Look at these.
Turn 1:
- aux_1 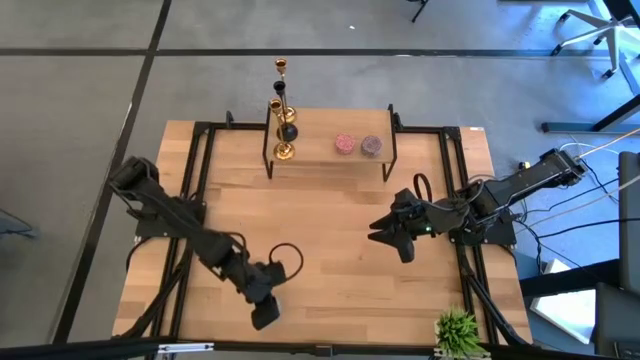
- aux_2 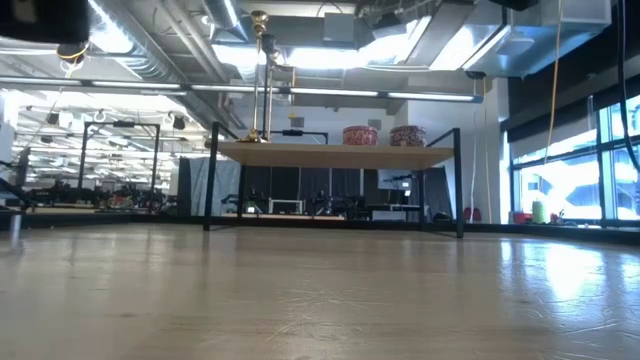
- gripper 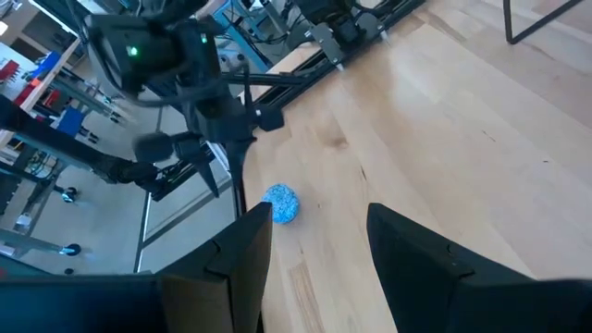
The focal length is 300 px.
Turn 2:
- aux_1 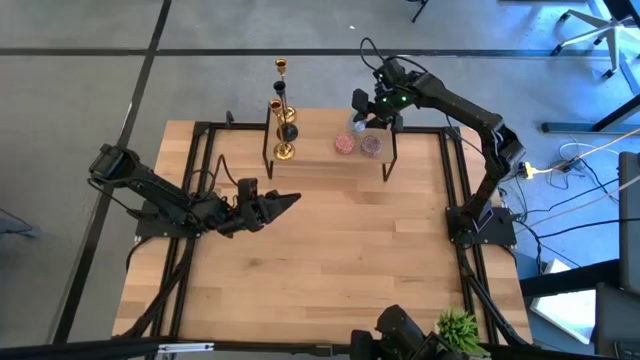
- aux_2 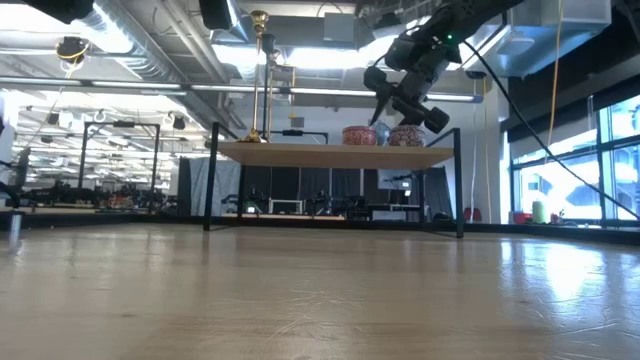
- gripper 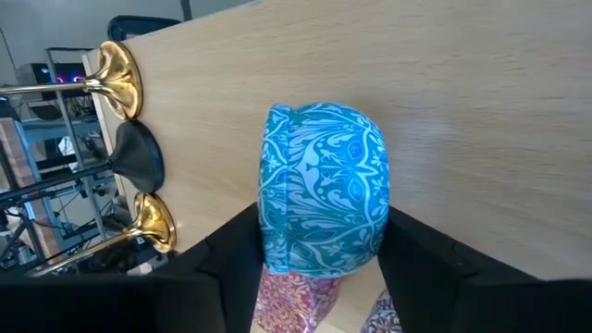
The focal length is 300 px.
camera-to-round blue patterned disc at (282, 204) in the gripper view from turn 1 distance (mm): 485
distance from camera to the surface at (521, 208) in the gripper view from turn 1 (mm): 324
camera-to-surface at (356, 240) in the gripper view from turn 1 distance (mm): 418
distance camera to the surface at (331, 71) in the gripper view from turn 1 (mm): 659
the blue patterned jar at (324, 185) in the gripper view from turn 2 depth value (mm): 85
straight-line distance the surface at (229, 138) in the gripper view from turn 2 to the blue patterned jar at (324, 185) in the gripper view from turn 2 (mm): 127
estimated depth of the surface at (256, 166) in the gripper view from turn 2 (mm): 191
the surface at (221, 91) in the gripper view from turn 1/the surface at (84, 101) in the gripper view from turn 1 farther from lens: surface at (84, 101) in the gripper view from turn 1
